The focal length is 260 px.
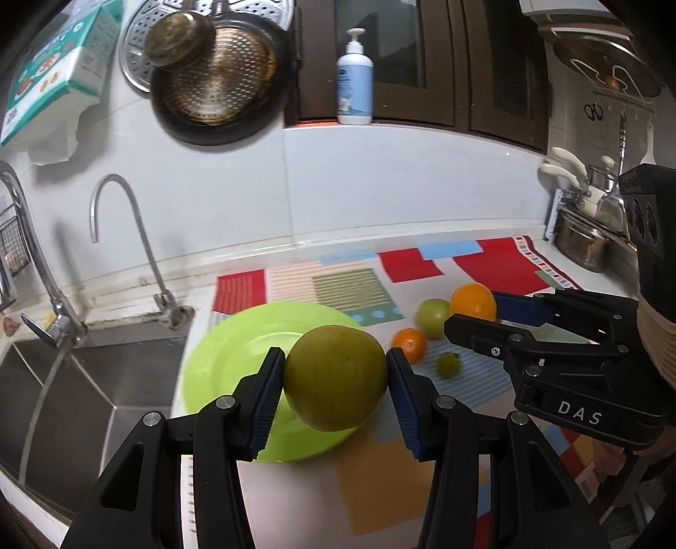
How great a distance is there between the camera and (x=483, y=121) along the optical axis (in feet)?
1.486

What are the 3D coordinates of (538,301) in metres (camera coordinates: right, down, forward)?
(0.134, 0.009, 0.133)

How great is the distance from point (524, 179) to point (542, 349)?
2.094ft

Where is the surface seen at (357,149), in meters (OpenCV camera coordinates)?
(0.038, -0.230, 0.391)

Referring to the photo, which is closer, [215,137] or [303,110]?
[215,137]

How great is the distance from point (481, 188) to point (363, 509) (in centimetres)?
60.0

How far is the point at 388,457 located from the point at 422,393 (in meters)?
0.162

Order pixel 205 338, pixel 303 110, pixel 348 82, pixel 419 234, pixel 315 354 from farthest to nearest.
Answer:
1. pixel 419 234
2. pixel 303 110
3. pixel 348 82
4. pixel 205 338
5. pixel 315 354

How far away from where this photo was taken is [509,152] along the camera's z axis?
440 millimetres

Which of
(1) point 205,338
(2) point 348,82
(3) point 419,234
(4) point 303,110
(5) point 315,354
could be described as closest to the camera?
(5) point 315,354

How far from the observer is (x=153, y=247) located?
39.1cm

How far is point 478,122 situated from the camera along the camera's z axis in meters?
0.454

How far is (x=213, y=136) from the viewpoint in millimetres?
305

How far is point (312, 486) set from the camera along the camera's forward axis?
172 mm

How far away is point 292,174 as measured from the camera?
0.392m

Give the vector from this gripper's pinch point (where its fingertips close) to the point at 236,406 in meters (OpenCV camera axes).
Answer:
(-0.031, 0.003, -0.058)

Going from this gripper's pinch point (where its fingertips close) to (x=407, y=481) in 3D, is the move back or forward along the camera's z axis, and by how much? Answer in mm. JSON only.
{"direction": "forward", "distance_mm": 42}

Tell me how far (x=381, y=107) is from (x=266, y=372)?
512 mm

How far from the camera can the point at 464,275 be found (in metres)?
0.440

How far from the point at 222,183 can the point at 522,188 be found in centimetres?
68.3

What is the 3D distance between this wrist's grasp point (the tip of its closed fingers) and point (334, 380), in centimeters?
3.6

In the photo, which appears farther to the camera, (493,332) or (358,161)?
(358,161)

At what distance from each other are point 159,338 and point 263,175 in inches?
12.52

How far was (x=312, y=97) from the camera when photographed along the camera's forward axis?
14.96 inches

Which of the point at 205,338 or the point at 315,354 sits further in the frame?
the point at 205,338

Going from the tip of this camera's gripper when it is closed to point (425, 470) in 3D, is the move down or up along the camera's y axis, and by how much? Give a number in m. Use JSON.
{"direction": "down", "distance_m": 0.128}

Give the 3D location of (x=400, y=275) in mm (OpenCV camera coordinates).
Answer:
(114, -20, 443)
